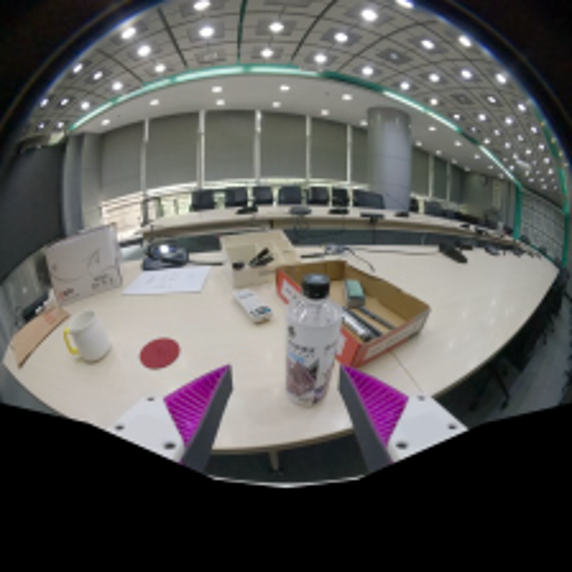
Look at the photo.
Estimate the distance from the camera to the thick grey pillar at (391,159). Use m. Approx. 3.7 meters.
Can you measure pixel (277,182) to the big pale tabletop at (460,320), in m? Approx. 5.6 meters.
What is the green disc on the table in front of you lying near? The disc is red, not green; it's near the mug.
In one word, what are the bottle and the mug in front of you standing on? Table
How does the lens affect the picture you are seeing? It's a wide fisheye view that makes the room look curved, with black areas around the edges.
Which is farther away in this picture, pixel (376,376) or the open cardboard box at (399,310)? The open cardboard box at (399,310).
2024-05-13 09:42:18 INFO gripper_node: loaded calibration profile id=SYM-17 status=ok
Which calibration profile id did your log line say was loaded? SYM-17
